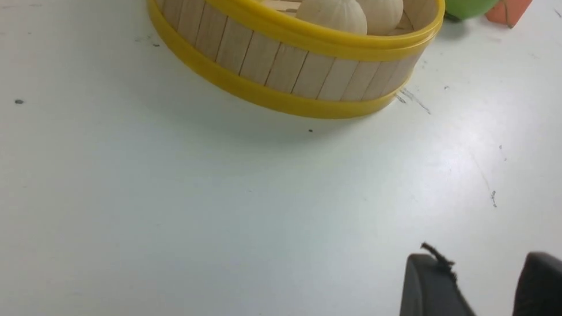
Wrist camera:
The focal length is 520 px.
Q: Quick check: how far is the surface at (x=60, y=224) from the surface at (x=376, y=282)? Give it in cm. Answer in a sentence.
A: The 3D distance between the surface at (x=60, y=224) and the surface at (x=376, y=282) comes to 16.6 centimeters.
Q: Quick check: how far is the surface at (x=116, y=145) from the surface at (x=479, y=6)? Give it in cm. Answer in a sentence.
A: The 3D distance between the surface at (x=116, y=145) and the surface at (x=479, y=6) comes to 37.8 centimeters.
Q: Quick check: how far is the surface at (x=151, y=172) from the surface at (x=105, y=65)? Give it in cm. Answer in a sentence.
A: The 3D distance between the surface at (x=151, y=172) and the surface at (x=105, y=65) comes to 9.1 centimeters.
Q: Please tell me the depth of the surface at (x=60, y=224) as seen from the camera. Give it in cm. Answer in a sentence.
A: In this image, the depth of the surface at (x=60, y=224) is roughly 24.9 centimeters.
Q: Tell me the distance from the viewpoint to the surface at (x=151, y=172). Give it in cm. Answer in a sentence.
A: Relative to the camera, the surface at (x=151, y=172) sits at a depth of 28.8 centimeters.
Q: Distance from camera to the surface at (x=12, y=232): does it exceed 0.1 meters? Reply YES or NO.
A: YES
